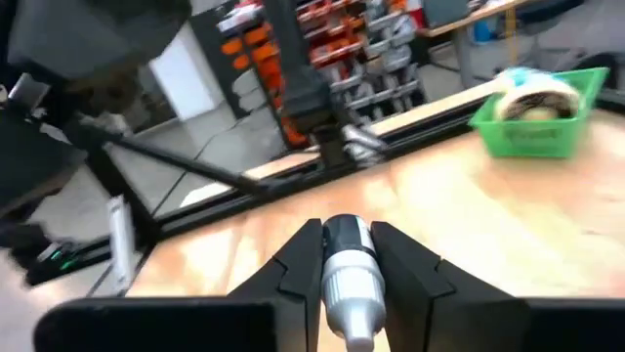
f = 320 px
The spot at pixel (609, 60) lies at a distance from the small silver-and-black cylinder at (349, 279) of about 319.5 cm.
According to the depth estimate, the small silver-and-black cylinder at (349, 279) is 7.4 cm from the camera.
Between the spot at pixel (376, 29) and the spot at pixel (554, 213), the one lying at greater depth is the spot at pixel (376, 29).
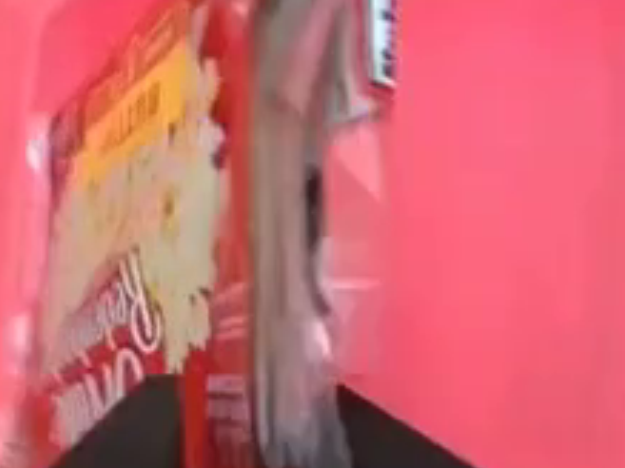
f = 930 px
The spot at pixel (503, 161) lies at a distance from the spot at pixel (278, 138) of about 14.2 cm.
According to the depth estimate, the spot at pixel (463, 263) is 22.3 cm from the camera.
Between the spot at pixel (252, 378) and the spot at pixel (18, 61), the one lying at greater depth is the spot at pixel (18, 61).
